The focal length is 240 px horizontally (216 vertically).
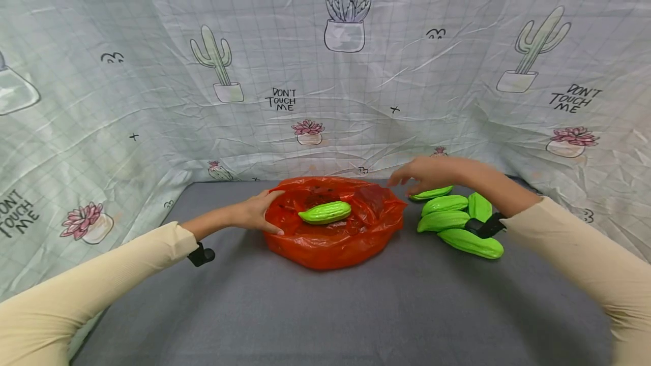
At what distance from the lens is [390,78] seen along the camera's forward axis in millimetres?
515

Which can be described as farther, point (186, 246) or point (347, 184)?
point (347, 184)

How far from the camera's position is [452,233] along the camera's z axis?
1.711 feet

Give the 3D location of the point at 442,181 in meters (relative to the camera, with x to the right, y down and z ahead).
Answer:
(0.192, -0.006, 0.399)

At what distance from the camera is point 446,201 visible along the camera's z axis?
1.924 ft

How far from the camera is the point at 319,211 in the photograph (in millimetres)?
569

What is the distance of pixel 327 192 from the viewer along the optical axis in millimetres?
638

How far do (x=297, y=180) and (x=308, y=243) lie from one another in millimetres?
166

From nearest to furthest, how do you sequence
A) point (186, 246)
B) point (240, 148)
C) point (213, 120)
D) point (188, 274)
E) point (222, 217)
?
point (186, 246), point (222, 217), point (188, 274), point (213, 120), point (240, 148)

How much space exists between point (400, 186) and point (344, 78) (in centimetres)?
28.6

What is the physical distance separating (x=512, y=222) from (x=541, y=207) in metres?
0.038

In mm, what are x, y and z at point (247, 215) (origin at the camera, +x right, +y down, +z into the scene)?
(-148, 63, 436)

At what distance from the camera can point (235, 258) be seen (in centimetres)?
54.3

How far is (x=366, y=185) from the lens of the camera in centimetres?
59.0

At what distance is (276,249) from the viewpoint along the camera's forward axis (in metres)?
0.519

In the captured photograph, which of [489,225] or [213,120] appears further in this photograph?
[213,120]

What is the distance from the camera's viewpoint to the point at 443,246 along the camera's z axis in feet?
1.785

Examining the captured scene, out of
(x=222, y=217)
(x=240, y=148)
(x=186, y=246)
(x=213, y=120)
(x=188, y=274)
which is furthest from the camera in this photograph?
(x=240, y=148)

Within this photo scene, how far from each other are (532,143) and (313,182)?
1.781 feet

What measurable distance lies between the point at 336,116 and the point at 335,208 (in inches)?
9.76

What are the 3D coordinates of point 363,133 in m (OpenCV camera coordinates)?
(0.092, -0.148, 0.624)

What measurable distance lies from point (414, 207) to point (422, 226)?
81mm

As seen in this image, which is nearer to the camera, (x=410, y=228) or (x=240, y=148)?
(x=410, y=228)
